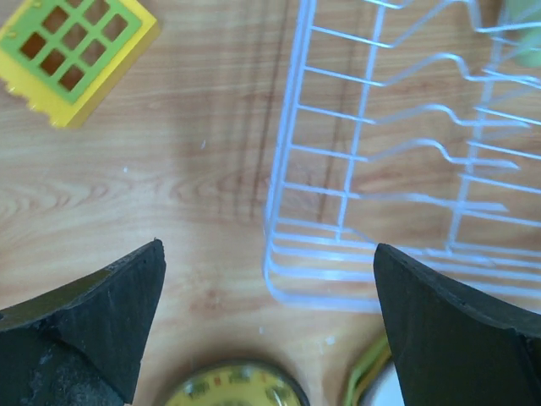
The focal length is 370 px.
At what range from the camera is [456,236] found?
357 mm

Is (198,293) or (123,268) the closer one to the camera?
(123,268)

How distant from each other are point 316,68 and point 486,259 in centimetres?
25.8

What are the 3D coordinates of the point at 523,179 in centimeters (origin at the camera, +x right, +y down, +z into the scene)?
(25.3, -2.3, 36.1)

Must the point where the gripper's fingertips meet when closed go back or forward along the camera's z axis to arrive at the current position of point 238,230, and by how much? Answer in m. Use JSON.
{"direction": "forward", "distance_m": 0.164}

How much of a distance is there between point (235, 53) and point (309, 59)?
0.200 feet

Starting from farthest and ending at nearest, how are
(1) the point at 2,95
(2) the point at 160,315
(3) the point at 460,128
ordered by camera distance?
(3) the point at 460,128
(2) the point at 160,315
(1) the point at 2,95

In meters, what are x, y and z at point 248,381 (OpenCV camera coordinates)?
(-0.020, 0.161, 0.327)

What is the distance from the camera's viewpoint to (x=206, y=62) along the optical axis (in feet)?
0.93

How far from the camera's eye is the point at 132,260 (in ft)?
0.38

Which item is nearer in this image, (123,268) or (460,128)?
(123,268)

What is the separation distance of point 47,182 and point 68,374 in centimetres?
24.3

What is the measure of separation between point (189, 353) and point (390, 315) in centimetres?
24.7

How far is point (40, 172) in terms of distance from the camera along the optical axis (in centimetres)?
27.5

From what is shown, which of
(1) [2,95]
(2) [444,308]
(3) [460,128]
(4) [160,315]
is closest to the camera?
(2) [444,308]

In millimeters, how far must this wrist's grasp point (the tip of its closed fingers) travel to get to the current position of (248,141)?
168

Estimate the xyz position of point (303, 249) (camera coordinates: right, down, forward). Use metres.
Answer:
(0.029, 0.042, 0.328)

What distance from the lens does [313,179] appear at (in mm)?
318

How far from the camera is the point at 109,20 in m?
0.24

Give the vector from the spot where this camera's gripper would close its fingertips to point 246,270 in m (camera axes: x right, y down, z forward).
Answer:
(-0.021, 0.040, 0.172)

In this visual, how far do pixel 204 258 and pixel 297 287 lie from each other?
90 mm

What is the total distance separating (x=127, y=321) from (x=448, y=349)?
0.288 feet

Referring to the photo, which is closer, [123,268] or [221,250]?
[123,268]

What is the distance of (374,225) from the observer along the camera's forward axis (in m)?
0.34

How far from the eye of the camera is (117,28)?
24.2 cm

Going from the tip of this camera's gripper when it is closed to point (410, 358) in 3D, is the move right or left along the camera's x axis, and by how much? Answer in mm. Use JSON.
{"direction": "right", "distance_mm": 43}

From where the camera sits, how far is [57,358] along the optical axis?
0.238 feet
